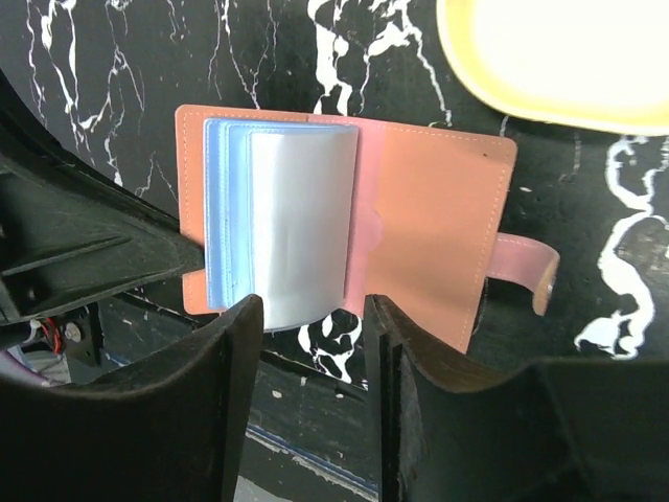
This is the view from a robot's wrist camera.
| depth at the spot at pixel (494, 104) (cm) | 13.2 |
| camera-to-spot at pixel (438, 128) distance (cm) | 18.5 |
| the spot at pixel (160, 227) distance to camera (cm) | 18.5 |
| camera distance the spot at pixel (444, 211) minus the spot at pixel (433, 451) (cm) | 12.3 |
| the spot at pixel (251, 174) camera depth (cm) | 17.2 |
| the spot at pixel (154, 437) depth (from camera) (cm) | 6.1 |
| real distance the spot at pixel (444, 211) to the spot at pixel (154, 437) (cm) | 15.5 |
